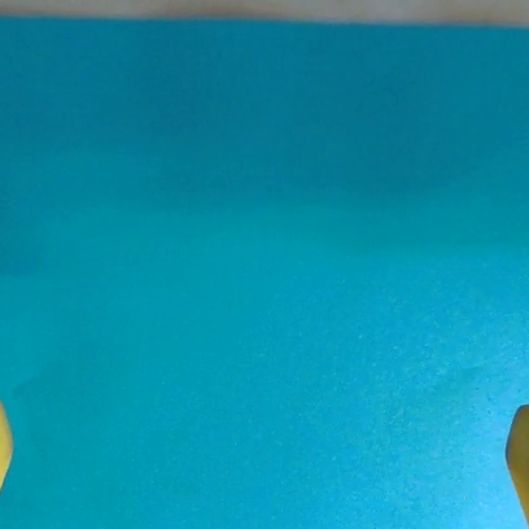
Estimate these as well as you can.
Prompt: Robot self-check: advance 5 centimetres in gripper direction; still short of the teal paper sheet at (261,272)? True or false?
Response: false

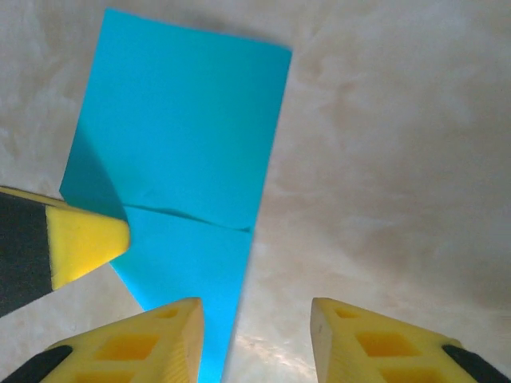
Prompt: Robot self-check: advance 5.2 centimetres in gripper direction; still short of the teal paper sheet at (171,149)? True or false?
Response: true

